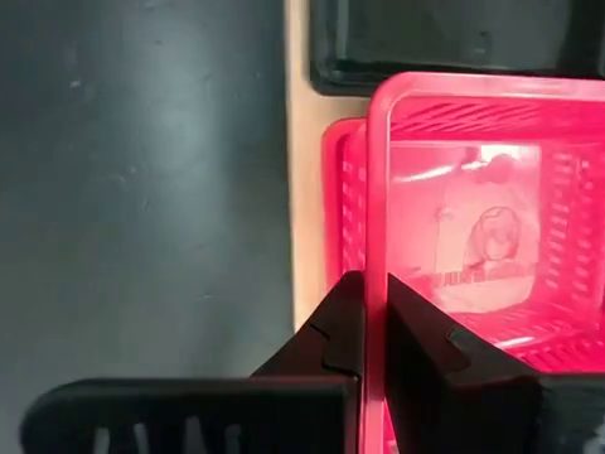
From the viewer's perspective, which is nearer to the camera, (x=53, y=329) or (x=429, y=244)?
(x=429, y=244)

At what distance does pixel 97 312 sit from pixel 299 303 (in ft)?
0.41

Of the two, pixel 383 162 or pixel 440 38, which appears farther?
pixel 440 38

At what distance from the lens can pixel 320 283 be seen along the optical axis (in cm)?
26.8

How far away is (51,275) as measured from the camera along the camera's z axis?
25.7cm

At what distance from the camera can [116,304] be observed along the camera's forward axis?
26.5 cm

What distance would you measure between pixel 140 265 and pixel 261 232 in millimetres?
76

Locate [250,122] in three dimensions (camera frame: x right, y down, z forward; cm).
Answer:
(-3.0, -6.0, 24.2)

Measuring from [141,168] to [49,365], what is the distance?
143 millimetres

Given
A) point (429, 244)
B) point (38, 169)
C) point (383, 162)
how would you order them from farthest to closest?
point (38, 169) → point (429, 244) → point (383, 162)

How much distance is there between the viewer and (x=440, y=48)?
231 millimetres

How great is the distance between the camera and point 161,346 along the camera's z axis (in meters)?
0.27

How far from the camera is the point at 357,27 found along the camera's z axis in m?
0.23

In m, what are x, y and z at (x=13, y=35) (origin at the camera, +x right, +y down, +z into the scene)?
(-0.150, -0.100, 0.225)

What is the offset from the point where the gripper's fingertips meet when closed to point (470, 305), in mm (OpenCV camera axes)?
(65, 21, 91)

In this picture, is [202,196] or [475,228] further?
[202,196]

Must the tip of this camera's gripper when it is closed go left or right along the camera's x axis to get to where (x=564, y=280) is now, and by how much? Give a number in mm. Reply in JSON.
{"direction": "right", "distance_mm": 119}

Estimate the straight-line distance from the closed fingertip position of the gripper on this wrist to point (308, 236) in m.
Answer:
0.15

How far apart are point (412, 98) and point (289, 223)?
0.582ft

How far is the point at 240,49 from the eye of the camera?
9.13 inches

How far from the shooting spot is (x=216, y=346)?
0.903ft

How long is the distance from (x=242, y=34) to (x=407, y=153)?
119 mm

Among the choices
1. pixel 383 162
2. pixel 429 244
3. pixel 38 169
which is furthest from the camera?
pixel 38 169

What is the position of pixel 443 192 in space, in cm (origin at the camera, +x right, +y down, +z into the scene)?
(6.6, -1.6, 18.7)

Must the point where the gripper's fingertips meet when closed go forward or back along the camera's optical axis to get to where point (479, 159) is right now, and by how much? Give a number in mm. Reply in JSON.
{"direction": "forward", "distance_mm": 79}

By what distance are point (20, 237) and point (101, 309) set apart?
6.1cm

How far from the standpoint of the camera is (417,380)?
0.220ft
